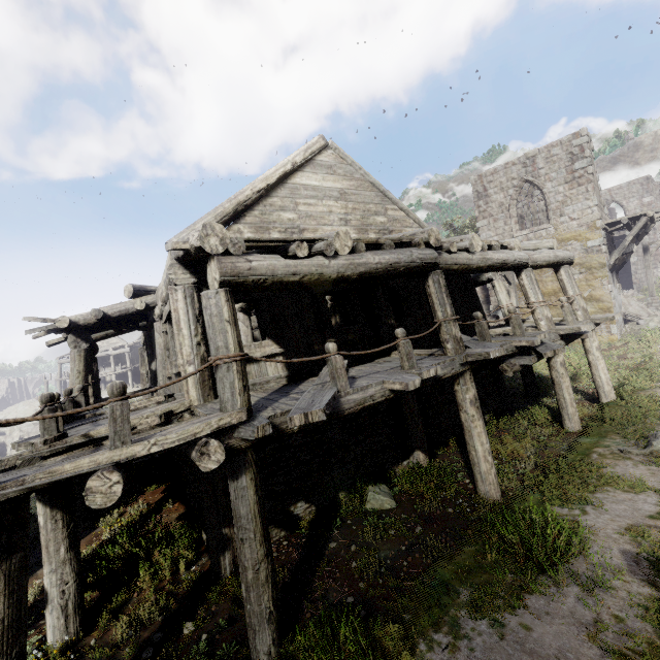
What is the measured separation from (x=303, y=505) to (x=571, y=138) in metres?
22.1

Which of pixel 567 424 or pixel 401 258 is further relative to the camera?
pixel 567 424

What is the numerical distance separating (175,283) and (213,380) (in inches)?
77.0

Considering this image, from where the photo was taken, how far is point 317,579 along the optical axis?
520 cm

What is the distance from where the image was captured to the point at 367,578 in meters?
5.05

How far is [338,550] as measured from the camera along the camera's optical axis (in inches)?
228

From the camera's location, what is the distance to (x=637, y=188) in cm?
3316

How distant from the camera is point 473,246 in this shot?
7855 mm

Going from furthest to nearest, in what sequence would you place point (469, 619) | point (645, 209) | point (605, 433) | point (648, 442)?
1. point (645, 209)
2. point (605, 433)
3. point (648, 442)
4. point (469, 619)

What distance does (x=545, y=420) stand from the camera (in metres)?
9.76

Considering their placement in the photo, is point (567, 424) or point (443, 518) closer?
point (443, 518)

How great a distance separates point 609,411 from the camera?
342 inches

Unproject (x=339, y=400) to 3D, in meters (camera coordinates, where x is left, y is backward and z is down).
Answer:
(-0.15, -4.90, 1.05)

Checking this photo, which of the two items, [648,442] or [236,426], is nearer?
[236,426]

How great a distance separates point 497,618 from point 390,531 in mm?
2297

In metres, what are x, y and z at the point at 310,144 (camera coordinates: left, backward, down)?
(0.50, -8.62, -4.84)

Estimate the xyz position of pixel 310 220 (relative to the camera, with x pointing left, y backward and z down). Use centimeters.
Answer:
(49, -848, -282)

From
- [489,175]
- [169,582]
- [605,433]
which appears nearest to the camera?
[169,582]

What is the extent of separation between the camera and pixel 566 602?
383cm

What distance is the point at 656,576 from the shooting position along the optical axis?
3998 millimetres

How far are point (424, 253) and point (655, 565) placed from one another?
5.61 metres

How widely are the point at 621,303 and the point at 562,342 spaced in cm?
1634

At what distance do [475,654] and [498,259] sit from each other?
767cm
